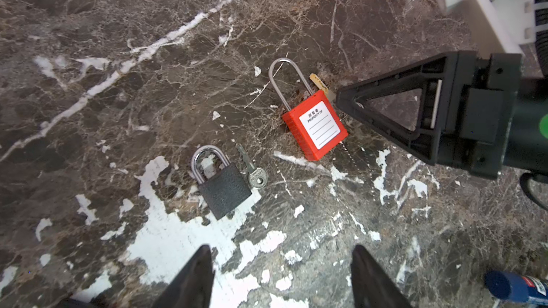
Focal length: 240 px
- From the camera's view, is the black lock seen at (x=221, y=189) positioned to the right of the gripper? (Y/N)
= N
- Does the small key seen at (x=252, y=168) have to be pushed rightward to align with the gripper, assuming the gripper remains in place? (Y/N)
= Y
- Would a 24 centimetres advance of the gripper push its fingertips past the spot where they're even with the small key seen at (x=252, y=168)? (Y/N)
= Y
